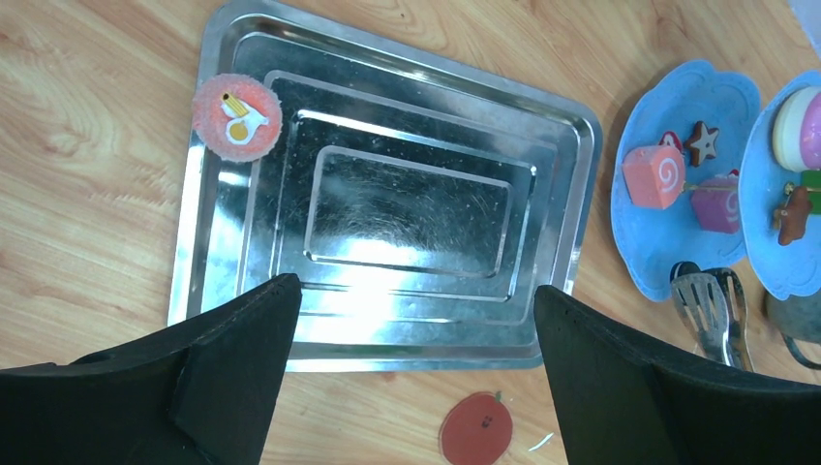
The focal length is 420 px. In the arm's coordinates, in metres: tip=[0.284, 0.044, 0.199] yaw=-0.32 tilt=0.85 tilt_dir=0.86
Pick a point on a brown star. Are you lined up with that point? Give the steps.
Brown star: at (791, 213)
Spot straight below the gripper: (320, 235)
Error right in the picture ~ 0.376 m
Error up in the picture ~ 0.023 m
Picture right, in the arm's axes = (cos(yaw), sin(yaw)) = (cos(-0.32), sin(-0.32)) = (0.949, -0.315)
Picture up, in the arm's axes = (-sin(yaw), cos(yaw)) = (0.315, 0.949)
Move = error right * picture right + error up * picture up = 0.376 * (0.949, -0.315) + 0.023 * (0.315, 0.949) = (0.364, -0.097) m
Target = tip + move = (0.284, 0.044) + (0.364, -0.097) = (0.648, -0.053) m
Distance to move = sqrt(0.364**2 + (-0.097)**2) = 0.377 m
Lined up (within 0.02 m)? 0.377 >= 0.02, so no
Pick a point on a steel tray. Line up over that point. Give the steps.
Steel tray: at (411, 201)
Spot straight below the gripper: (320, 235)
Error right in the picture ~ 0.075 m
Error up in the picture ~ 0.028 m
Picture right, in the arm's axes = (cos(yaw), sin(yaw)) = (cos(-0.32), sin(-0.32)) = (0.949, -0.315)
Picture up, in the arm's axes = (-sin(yaw), cos(yaw)) = (0.315, 0.949)
Move = error right * picture right + error up * picture up = 0.075 * (0.949, -0.315) + 0.028 * (0.315, 0.949) = (0.080, 0.003) m
Target = tip + move = (0.284, 0.044) + (0.080, 0.003) = (0.364, 0.047) m
Distance to move = sqrt(0.080**2 + 0.003**2) = 0.080 m
Already lined up (within 0.02 m)? 0.080 >= 0.02, so no
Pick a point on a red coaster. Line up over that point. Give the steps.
Red coaster: at (477, 425)
Spot straight below the gripper: (320, 235)
Error right in the picture ~ 0.153 m
Error up in the picture ~ -0.193 m
Picture right, in the arm's axes = (cos(yaw), sin(yaw)) = (cos(-0.32), sin(-0.32)) = (0.949, -0.315)
Picture up, in the arm's axes = (-sin(yaw), cos(yaw)) = (0.315, 0.949)
Move = error right * picture right + error up * picture up = 0.153 * (0.949, -0.315) + (-0.193) * (0.315, 0.949) = (0.084, -0.231) m
Target = tip + move = (0.284, 0.044) + (0.084, -0.231) = (0.368, -0.187) m
Distance to move = sqrt(0.084**2 + (-0.231)**2) = 0.246 m
Already lined up (within 0.02 m)? 0.246 >= 0.02, so no
